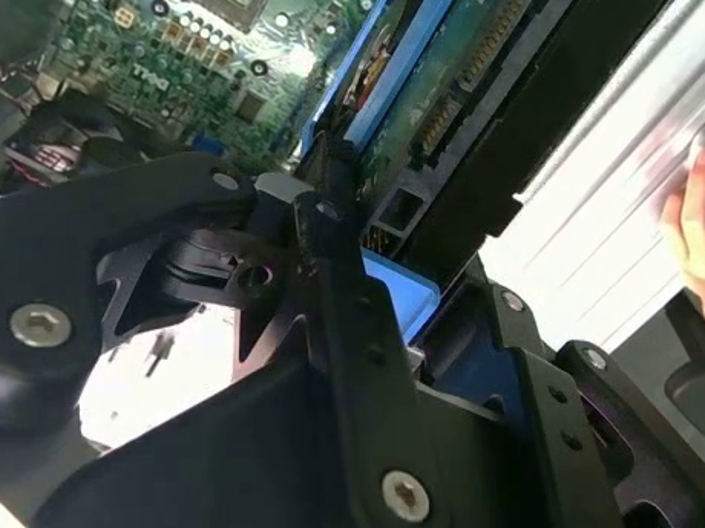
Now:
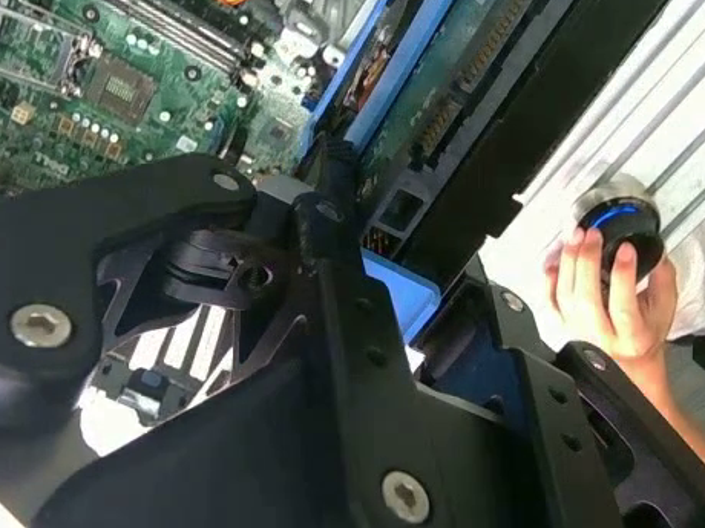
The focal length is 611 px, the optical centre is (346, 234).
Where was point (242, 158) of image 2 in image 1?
hidden
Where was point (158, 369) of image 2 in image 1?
hidden
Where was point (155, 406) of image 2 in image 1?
hidden
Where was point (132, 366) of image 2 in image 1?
hidden
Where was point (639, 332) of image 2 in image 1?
out of view
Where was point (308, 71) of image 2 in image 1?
out of view
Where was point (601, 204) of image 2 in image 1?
out of view
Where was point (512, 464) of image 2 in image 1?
on the gripper
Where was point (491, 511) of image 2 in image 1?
on the gripper
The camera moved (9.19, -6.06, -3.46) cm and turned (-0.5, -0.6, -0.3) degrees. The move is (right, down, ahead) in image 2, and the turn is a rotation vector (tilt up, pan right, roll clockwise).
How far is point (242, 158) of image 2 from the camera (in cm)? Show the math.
Match in image 1: hidden, so can't triangulate
Depth by eye: about 45.1 cm
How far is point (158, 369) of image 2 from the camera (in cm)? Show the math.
Match in image 1: hidden, so can't triangulate
Depth by eye: about 41.6 cm
